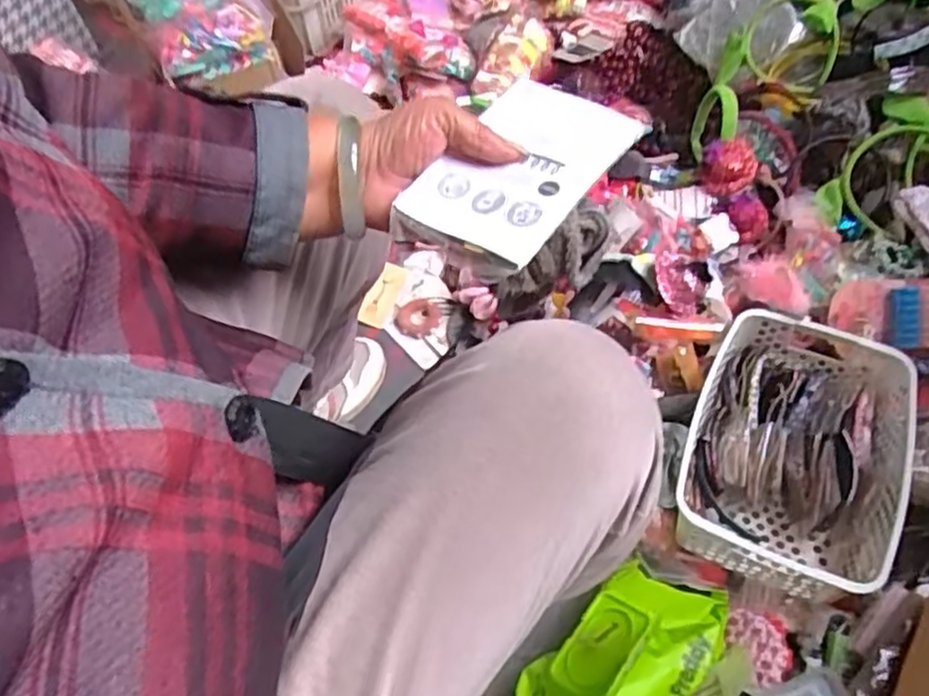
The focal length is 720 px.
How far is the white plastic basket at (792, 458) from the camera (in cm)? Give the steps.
Endpoints: (837, 330), (768, 586)
Actual size ≈ 28.2 cm
Size in pixels = sqrt((837 - 768)^2 + (586 - 330)^2) = 265 px
Distance from the camera = focal length * actual size / size in pixels = 720 * 28.2 / 265 = 76.6 cm
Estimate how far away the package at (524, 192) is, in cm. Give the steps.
Endpoints: (391, 233), (646, 126)
Actual size ≈ 16.9 cm
Size in pixels = sqrt((646 - 391)^2 + (233 - 126)^2) = 277 px
Distance from the camera = focal length * actual size / size in pixels = 720 * 16.9 / 277 = 43.9 cm
